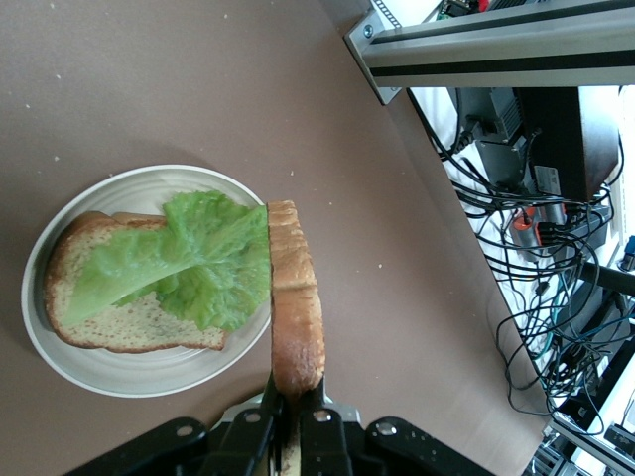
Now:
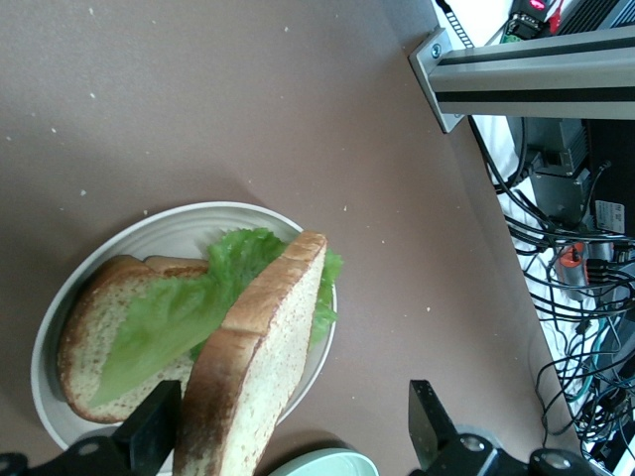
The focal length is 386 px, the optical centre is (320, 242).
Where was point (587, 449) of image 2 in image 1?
[556, 405]
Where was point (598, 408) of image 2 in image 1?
[563, 365]
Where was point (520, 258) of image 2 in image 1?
[471, 221]
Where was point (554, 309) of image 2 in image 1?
[509, 270]
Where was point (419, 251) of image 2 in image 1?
[367, 212]
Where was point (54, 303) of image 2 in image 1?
[36, 247]
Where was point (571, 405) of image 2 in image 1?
[537, 362]
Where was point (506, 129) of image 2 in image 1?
[448, 101]
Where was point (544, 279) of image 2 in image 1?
[498, 241]
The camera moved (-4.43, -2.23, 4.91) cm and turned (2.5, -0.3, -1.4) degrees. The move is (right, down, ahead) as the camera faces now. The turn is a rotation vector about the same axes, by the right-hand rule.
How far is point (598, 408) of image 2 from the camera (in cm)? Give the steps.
In image 1: (563, 365)
Lens distortion: small
With the camera's turn undone = (563, 365) rotated by (-2.5, 0.3, 1.4) degrees = (566, 390)
Disparity in x = 566 - 598 = -32 px
Pixels from centre = 566 - 320 = 246 px
Depth = (focal length * move right - pixels from centre * move ahead) / disparity = (386 * (-4.43) - 246 * 4.91) / (-32) = (-1709.98 - 1207.86) / (-32) = -2917.84 / (-32) = 91.2 cm
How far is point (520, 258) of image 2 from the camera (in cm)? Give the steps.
In image 1: (471, 221)
Lens distortion: small
With the camera's turn undone = (471, 221) rotated by (-2.5, 0.3, 1.4) degrees = (473, 242)
Disparity in x = 473 - 520 = -47 px
Pixels from centre = 473 - 320 = 153 px
Depth = (focal length * move right - pixels from centre * move ahead) / disparity = (386 * (-4.43) - 153 * 4.91) / (-47) = (-1709.98 - 751.23) / (-47) = -2461.21 / (-47) = 52.4 cm
